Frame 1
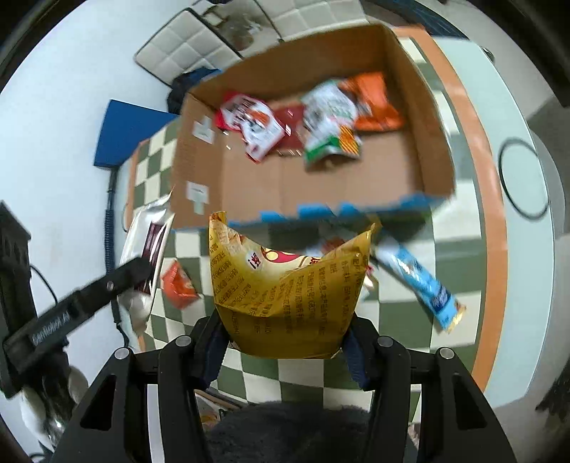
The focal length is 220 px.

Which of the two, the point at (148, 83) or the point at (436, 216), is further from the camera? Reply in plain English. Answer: Looking at the point at (148, 83) and the point at (436, 216), the one further back is the point at (148, 83).
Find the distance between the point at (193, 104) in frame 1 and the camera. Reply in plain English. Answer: The range from the camera to the point at (193, 104) in frame 1 is 295 mm.
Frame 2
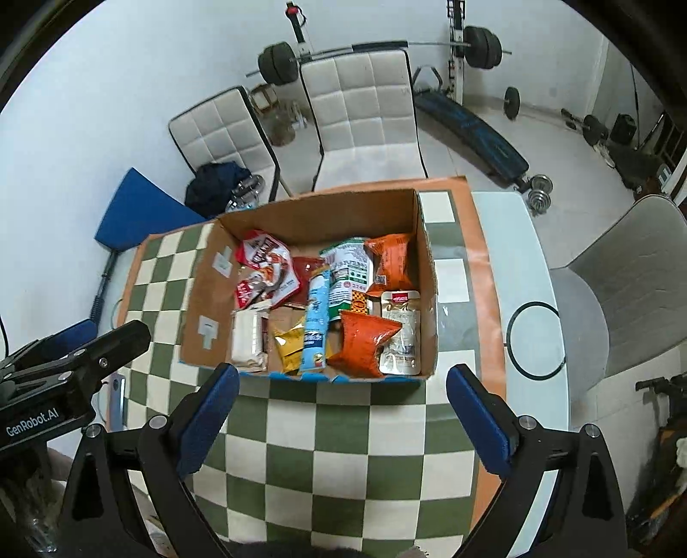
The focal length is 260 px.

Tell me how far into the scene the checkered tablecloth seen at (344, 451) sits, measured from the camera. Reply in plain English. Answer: The z-distance from the camera to the checkered tablecloth seen at (344, 451) is 317 mm.
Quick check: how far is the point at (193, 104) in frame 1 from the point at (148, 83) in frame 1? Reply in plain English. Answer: A straight line from the point at (193, 104) in frame 1 to the point at (148, 83) in frame 1 would be 827 mm long.
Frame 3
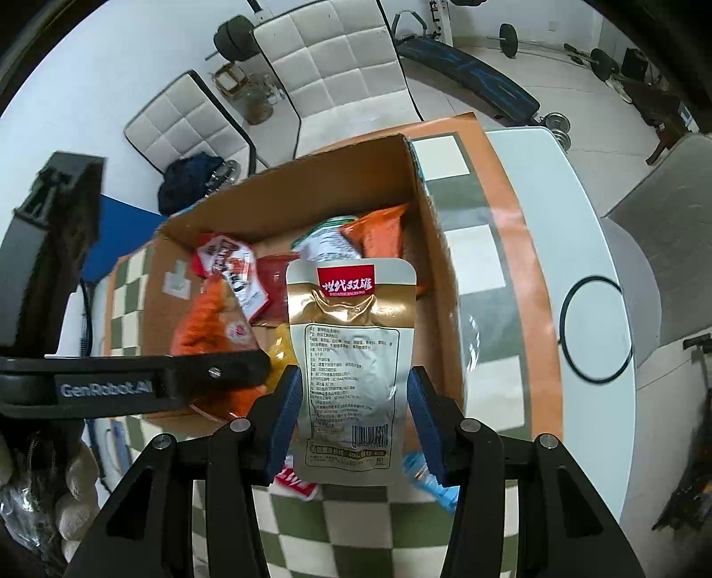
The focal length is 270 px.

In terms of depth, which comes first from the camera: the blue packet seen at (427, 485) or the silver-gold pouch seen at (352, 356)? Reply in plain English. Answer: Between the silver-gold pouch seen at (352, 356) and the blue packet seen at (427, 485), the nearer to the camera turns out to be the silver-gold pouch.
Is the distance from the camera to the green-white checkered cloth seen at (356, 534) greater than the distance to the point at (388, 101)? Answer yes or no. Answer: No
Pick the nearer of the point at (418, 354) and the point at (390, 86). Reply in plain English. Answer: In this photo, of the point at (418, 354) and the point at (390, 86), the one closer to the camera is the point at (418, 354).
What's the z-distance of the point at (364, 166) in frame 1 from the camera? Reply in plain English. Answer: The point at (364, 166) in frame 1 lies at roughly 265 mm from the camera.
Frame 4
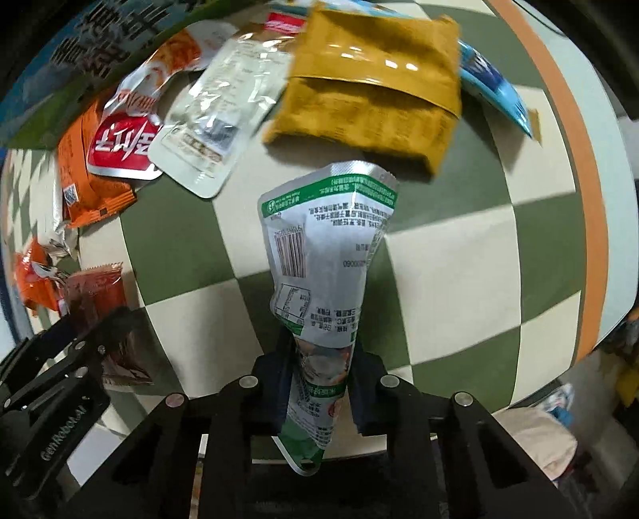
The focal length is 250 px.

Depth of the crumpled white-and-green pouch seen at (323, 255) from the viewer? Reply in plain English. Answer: The camera sees the crumpled white-and-green pouch seen at (323, 255) at a depth of 75 mm.
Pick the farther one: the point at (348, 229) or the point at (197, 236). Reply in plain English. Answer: Looking at the point at (348, 229) and the point at (197, 236), the one further back is the point at (197, 236).
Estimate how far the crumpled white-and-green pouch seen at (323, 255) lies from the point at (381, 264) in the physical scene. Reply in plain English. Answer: The crumpled white-and-green pouch seen at (323, 255) lies at a distance from the point at (381, 264) of about 39 mm.
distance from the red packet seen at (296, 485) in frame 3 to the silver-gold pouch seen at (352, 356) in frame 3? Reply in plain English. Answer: As the crow flies, the red packet seen at (296, 485) in frame 3 to the silver-gold pouch seen at (352, 356) in frame 3 is 237 mm.
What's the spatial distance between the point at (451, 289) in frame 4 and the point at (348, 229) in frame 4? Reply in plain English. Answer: The distance separating the point at (451, 289) in frame 4 and the point at (348, 229) in frame 4 is roughly 66 mm.
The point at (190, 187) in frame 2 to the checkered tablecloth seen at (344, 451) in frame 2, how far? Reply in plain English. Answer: From the point at (190, 187) in frame 2 to the checkered tablecloth seen at (344, 451) in frame 2 it is 1118 mm.
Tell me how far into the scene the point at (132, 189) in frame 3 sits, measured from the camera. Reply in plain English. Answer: The distance between the lens and the point at (132, 189) in frame 3 is 693 mm.
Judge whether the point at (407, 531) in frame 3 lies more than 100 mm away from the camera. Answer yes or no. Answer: Yes
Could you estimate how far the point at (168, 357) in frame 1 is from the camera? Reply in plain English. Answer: The point at (168, 357) in frame 1 appears at a camera distance of 64 mm.
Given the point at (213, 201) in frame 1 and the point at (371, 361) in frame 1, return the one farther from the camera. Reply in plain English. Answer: Between the point at (213, 201) in frame 1 and the point at (371, 361) in frame 1, the one lying at greater depth is the point at (213, 201) in frame 1.
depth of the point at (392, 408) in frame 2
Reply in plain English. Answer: The camera's distance to the point at (392, 408) in frame 2 comes out to 327 mm.
